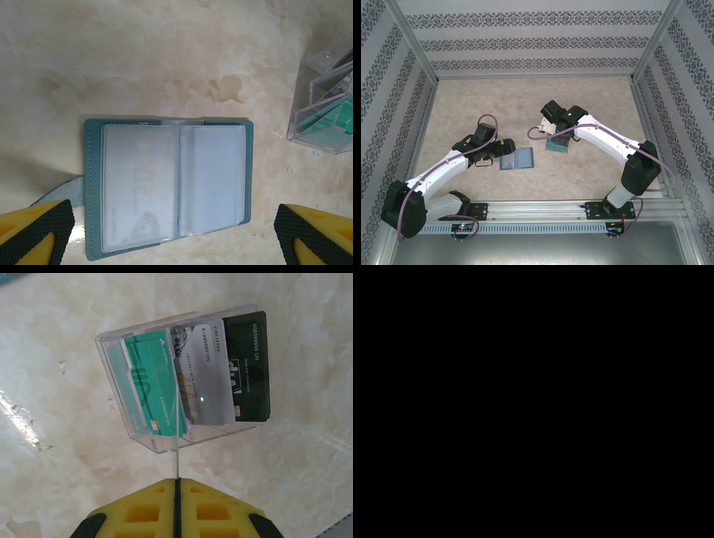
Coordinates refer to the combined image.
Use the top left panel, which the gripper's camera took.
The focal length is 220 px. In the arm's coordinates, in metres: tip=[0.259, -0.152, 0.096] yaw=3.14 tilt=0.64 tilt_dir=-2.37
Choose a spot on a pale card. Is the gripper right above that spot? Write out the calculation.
Pale card: pixel (138, 188)
Where the gripper would land: (127, 178)
Gap right in the image ≈ 0.009 m
Gap up in the image ≈ -0.008 m
Image right, in the arm's axes = (cos(yaw), sin(yaw)) = (cos(3.14), sin(3.14)) = (-1.000, 0.002)
Image up, in the arm's axes = (-sin(yaw), cos(yaw)) = (-0.002, -1.000)
Move = gap right · image right + gap up · image up = 0.009 · (-1.000, 0.002) + (-0.008) · (-0.002, -1.000) = (-0.009, 0.008) m
Target = tip + move = (0.259, -0.152) + (-0.009, 0.008) = (0.250, -0.144) m
Length of the move = √((-0.009)² + 0.008²) = 0.012 m
Lined up (within 0.02 m)? 0.012 < 0.02, so yes
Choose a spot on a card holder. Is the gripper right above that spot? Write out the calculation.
Card holder: pixel (168, 188)
Where the gripper would land: (127, 178)
Gap right in the image ≈ 0.034 m
Gap up in the image ≈ -0.012 m
Image right, in the arm's axes = (cos(yaw), sin(yaw)) = (cos(3.14), sin(3.14)) = (-1.000, 0.002)
Image up, in the arm's axes = (-sin(yaw), cos(yaw)) = (-0.002, -1.000)
Move = gap right · image right + gap up · image up = 0.034 · (-1.000, 0.002) + (-0.012) · (-0.002, -1.000) = (-0.034, 0.012) m
Target = tip + move = (0.259, -0.152) + (-0.034, 0.012) = (0.225, -0.140) m
Length of the move = √((-0.034)² + 0.012²) = 0.036 m
Lined up (within 0.02 m)? 0.036 ≥ 0.02, so no
